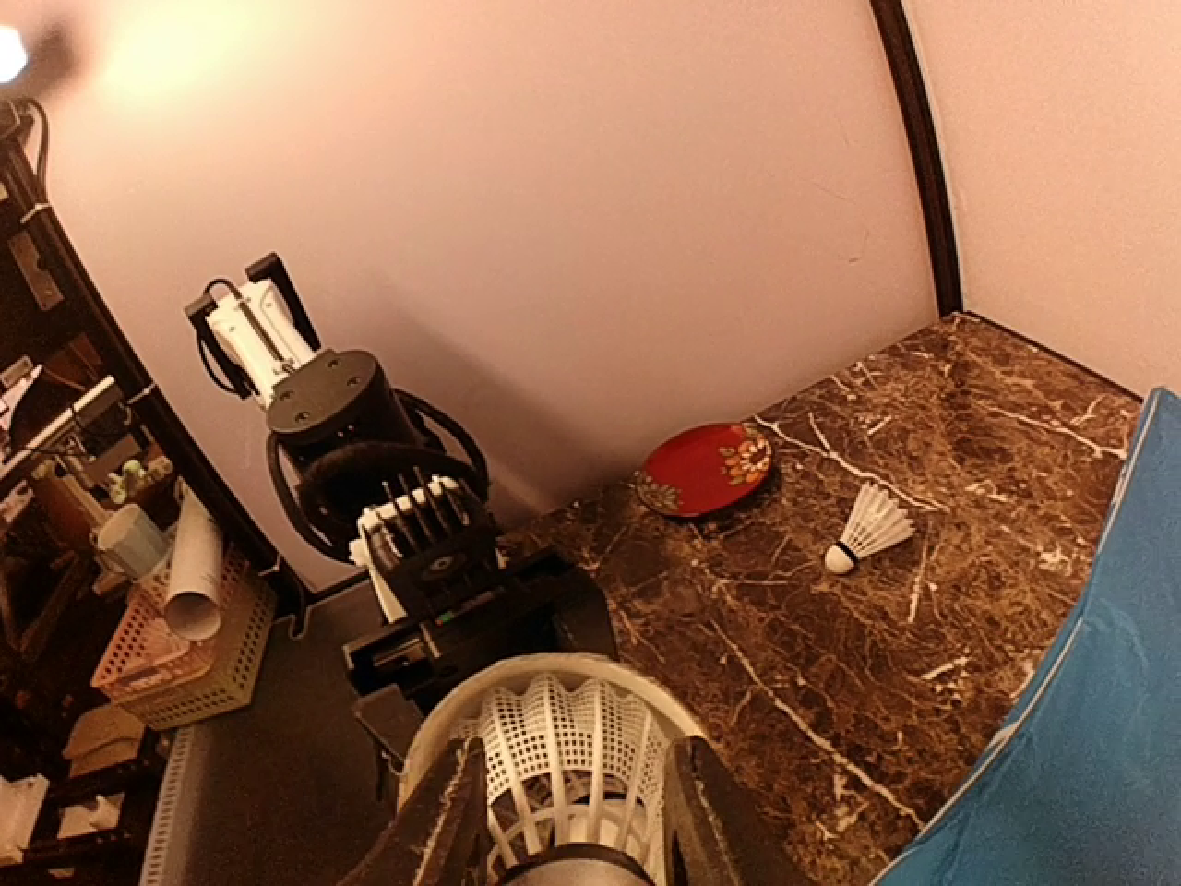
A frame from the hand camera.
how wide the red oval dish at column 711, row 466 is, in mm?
I'd say 158 mm.
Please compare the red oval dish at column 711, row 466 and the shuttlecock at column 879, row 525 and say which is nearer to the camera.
That's the shuttlecock.
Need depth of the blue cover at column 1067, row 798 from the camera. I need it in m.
Approximately 0.264 m.
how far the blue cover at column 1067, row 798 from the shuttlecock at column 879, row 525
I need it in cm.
That's roughly 27.9 cm.
